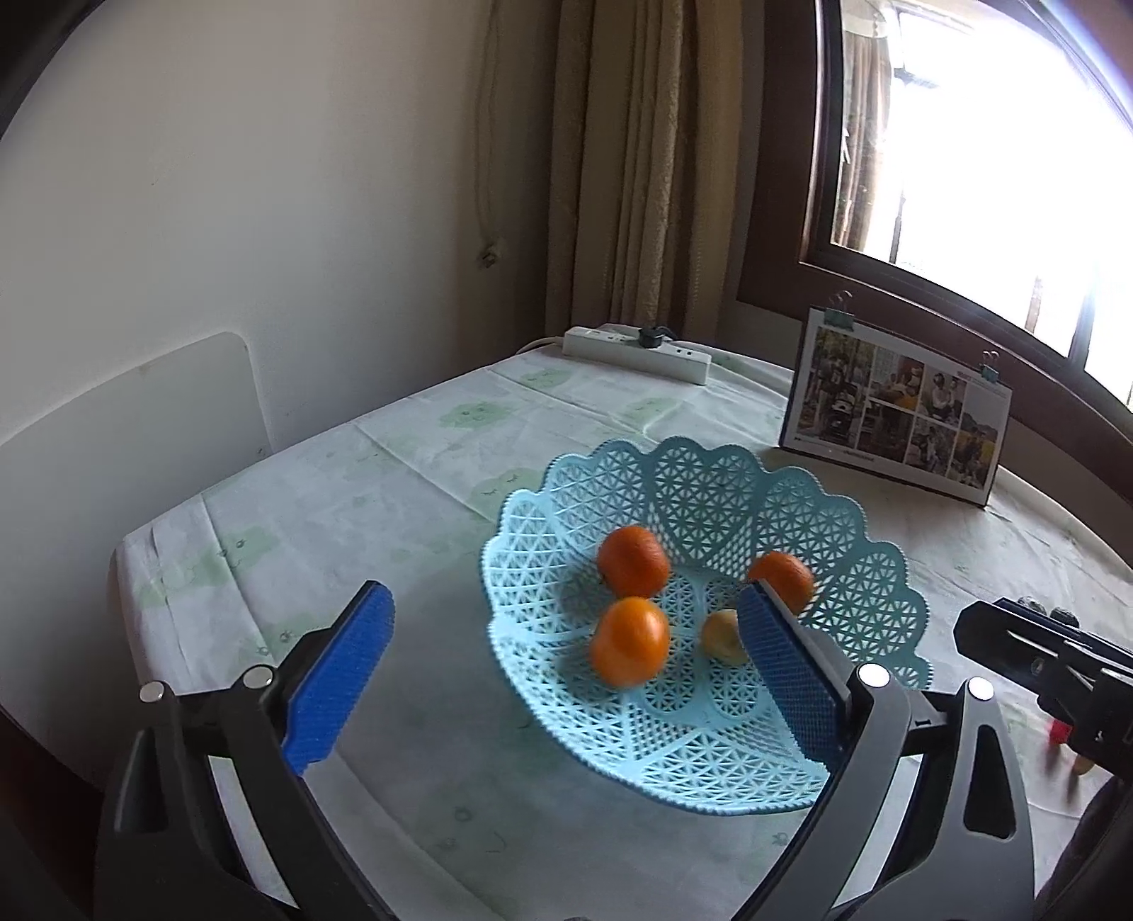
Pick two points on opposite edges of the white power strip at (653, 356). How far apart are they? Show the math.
True size ≈ 18.5 cm
Endpoints: (563, 337), (708, 368)
Size in pixels = √((708 - 563)² + (368 - 337)²) = 148 px
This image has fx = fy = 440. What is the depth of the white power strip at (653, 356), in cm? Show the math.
Depth = focal length · true size / size in pixels = 440 · 18.5 / 148 = 55.0 cm
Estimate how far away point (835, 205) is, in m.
0.67
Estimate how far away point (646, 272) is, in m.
0.72
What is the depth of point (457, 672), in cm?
18.0
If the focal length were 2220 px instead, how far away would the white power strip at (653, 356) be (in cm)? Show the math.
Depth = focal length · true size / size in pixels = 2220 · 18.5 / 148 = 277.5 cm
